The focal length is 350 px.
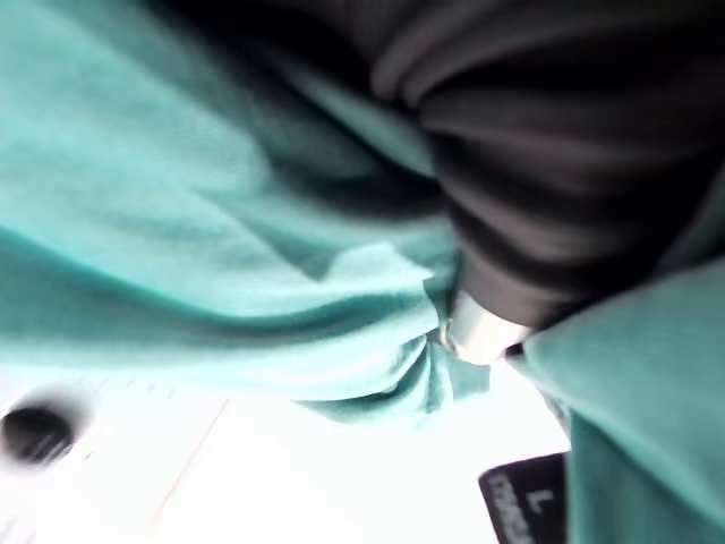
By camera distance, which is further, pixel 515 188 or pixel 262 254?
pixel 262 254

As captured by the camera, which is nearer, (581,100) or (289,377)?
(581,100)

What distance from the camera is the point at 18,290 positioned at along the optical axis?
3.31 inches

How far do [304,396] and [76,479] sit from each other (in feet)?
0.676

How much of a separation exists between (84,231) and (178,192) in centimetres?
2.5

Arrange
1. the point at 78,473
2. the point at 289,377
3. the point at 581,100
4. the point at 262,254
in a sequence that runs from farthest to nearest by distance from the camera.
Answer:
1. the point at 78,473
2. the point at 289,377
3. the point at 262,254
4. the point at 581,100

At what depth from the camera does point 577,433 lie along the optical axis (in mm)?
67

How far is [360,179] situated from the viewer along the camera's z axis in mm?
73

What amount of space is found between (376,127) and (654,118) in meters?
0.042

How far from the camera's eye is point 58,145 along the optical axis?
63mm

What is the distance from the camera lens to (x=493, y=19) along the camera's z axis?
0.142 feet

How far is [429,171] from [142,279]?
0.238ft

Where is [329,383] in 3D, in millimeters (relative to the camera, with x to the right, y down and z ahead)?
(-13, 28, 111)

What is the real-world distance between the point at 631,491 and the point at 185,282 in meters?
0.097

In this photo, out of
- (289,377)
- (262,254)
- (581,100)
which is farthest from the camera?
(289,377)

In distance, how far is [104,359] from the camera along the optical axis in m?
0.097

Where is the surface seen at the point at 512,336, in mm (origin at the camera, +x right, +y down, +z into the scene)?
(34, 10, 84)

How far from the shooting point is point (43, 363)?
9.1cm

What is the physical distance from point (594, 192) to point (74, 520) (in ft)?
1.010

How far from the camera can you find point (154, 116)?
60 millimetres

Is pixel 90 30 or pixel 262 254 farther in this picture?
pixel 262 254

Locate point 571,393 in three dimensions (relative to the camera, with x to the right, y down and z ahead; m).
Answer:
(0.037, 0.019, 0.066)

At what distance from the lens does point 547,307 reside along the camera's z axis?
7.3 cm
